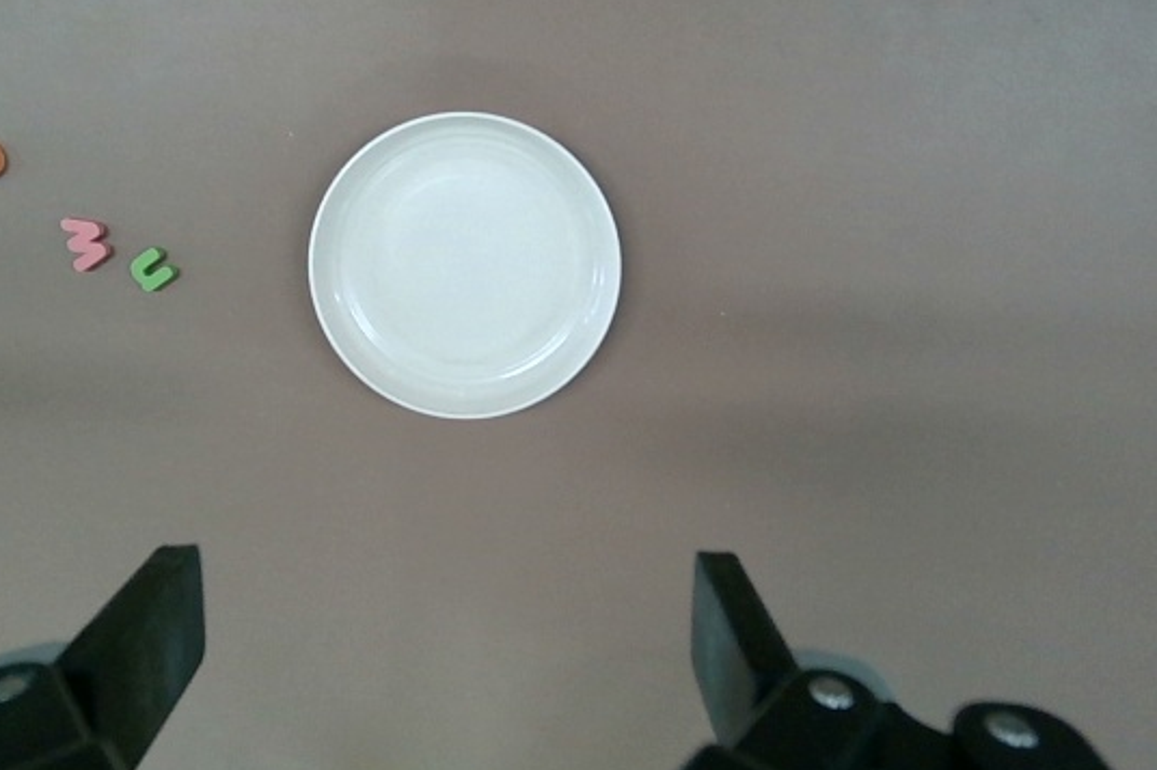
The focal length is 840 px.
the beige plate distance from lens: 54.8cm
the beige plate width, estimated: 20.1cm
